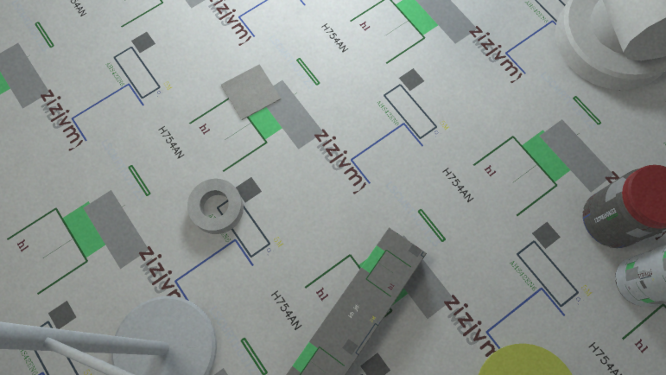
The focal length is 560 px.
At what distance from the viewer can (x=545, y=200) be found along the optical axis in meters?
0.642

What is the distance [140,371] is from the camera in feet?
1.874

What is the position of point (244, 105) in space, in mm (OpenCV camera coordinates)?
(-107, -98, 672)

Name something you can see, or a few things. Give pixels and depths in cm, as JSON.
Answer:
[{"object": "box", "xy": [356, 315], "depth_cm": 56.5}, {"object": "jar", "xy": [637, 206], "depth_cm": 53.4}]

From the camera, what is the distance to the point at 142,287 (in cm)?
61.0

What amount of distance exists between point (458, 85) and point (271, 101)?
0.744 ft

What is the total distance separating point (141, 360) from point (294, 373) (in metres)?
0.160

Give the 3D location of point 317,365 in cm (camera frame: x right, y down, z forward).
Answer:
(-1.5, 17.3, 55.1)

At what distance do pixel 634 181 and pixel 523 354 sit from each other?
20.6 centimetres

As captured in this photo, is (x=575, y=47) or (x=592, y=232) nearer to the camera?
(x=592, y=232)

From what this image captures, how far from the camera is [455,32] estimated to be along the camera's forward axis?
0.706m

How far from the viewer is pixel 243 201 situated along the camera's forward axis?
63.9cm

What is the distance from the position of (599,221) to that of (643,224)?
5.6cm

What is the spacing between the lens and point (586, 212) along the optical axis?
24.52 inches

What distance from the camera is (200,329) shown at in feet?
1.915

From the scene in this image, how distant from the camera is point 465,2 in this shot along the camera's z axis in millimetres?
719
